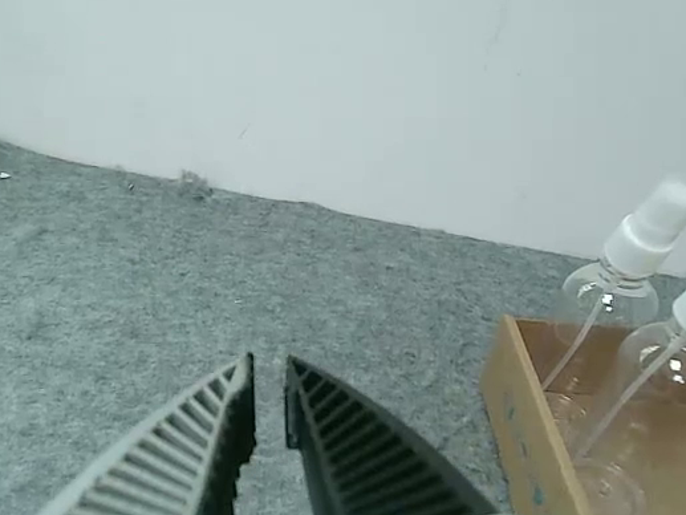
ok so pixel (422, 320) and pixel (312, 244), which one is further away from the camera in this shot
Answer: Pixel (312, 244)
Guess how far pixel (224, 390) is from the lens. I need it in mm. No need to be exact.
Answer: 113mm
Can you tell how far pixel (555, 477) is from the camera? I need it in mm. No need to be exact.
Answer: 238mm
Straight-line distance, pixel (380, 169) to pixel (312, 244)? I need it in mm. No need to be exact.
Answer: 85mm
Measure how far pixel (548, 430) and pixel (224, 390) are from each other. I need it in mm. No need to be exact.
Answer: 179mm
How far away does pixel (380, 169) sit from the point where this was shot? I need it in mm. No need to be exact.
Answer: 480mm
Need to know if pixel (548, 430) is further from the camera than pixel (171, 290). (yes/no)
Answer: No
